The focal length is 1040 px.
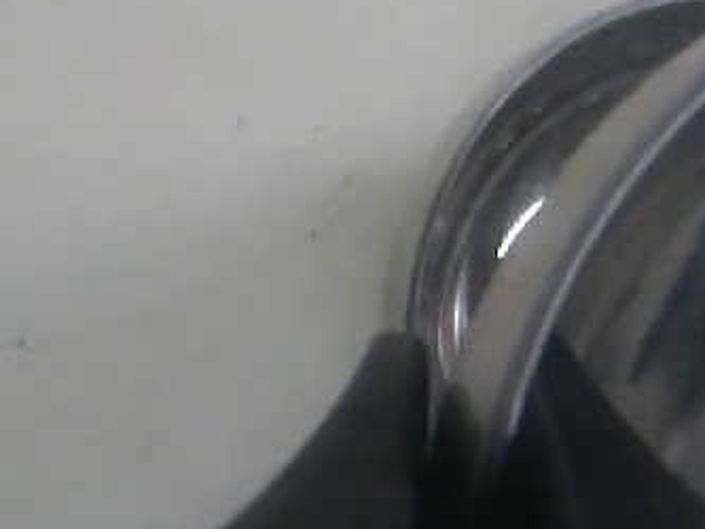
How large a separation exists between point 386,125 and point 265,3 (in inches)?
1.58

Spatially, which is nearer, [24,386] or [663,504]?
[663,504]

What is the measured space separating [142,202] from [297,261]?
0.120 ft

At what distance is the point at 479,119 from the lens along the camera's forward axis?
24.7cm

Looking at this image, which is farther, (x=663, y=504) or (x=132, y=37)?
(x=132, y=37)

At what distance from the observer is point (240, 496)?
0.790ft

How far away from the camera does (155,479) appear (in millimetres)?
237

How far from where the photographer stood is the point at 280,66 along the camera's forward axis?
246mm

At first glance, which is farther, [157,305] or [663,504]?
[157,305]

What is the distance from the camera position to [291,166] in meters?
0.245

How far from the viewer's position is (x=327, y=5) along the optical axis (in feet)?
0.816

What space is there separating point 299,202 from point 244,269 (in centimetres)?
2.0

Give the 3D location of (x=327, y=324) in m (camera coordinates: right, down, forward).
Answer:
(-0.006, 0.014, 0.246)

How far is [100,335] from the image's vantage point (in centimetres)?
23.6

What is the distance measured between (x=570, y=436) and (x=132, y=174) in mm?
163

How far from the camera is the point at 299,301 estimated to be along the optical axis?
0.802ft

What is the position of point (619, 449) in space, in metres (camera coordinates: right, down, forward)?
(0.024, 0.017, 0.092)

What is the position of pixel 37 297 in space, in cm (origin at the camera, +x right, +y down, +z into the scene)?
(-6.7, 0.7, 23.3)

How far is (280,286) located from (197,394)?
0.030m

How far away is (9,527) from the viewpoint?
231 millimetres
